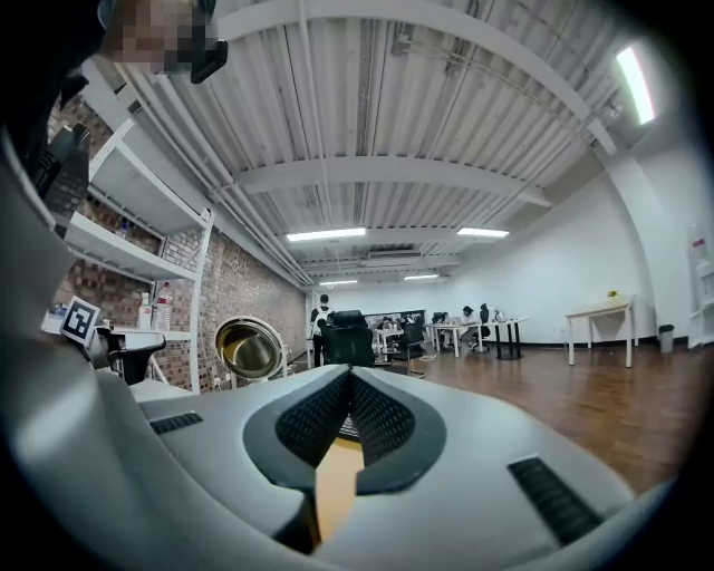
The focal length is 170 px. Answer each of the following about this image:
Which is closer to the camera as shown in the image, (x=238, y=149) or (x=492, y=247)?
(x=238, y=149)

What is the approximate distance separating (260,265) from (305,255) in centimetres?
142.2

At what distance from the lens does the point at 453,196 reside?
236.1cm

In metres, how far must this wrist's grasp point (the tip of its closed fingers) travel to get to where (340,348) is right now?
1.742

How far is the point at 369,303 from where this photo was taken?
186.86 inches

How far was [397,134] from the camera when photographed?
4.679 feet

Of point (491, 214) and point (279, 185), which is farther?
point (491, 214)

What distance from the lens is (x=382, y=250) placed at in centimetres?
423.0

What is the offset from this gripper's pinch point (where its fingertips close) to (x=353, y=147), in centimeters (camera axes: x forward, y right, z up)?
(147.1, -0.4, 157.1)

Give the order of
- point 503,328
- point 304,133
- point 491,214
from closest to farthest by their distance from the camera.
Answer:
point 304,133, point 491,214, point 503,328

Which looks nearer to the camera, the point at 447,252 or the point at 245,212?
the point at 245,212

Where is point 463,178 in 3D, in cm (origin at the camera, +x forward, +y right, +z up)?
(172.1, 138.9, 133.9)

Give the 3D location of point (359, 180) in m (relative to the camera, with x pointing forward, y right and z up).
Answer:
(1.753, 0.065, 1.193)

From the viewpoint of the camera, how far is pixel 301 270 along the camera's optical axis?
424.0cm

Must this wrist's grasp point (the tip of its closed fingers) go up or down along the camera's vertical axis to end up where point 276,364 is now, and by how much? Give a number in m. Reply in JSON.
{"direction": "down", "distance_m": 0.094}

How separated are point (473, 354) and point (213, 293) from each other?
16.250ft

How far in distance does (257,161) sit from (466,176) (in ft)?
8.536

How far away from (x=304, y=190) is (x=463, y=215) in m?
2.928

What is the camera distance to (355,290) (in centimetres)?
484.8

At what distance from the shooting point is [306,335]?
230.95 inches

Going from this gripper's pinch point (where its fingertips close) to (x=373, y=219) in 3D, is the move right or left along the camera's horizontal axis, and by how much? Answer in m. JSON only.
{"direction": "right", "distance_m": 0.356}

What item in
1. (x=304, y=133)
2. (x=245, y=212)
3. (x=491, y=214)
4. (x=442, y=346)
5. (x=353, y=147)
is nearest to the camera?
(x=304, y=133)

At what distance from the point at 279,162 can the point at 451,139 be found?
2020mm

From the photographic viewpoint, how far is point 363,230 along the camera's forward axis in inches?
89.32

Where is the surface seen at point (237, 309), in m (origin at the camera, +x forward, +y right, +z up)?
(2.232, -1.757, -0.379)

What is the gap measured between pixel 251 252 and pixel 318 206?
140.2 centimetres

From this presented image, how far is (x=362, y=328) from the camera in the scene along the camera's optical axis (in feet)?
5.905
